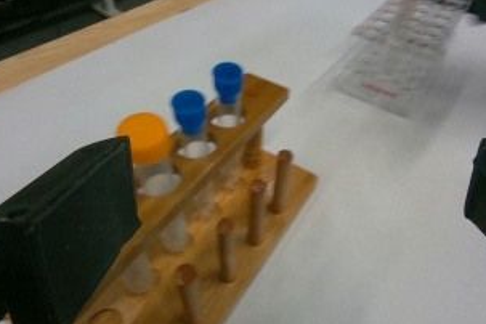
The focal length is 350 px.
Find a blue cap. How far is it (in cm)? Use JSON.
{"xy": [228, 71], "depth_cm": 18.3}
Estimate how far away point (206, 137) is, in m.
0.182
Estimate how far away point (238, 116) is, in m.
0.202
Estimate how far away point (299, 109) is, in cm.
35.4
